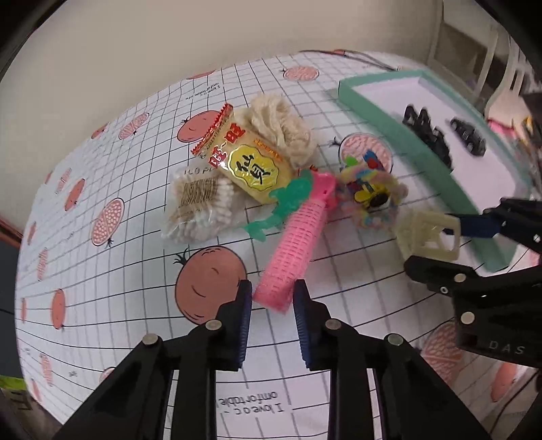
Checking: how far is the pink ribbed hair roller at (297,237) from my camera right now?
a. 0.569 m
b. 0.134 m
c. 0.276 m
b. 0.134 m
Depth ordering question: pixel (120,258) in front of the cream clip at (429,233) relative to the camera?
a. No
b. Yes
a. No
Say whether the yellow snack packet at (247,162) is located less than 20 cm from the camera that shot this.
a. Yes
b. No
a. Yes
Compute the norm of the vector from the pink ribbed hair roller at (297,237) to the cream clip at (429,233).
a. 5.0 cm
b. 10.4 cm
b. 10.4 cm
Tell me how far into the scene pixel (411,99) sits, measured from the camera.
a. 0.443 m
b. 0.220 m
b. 0.220 m
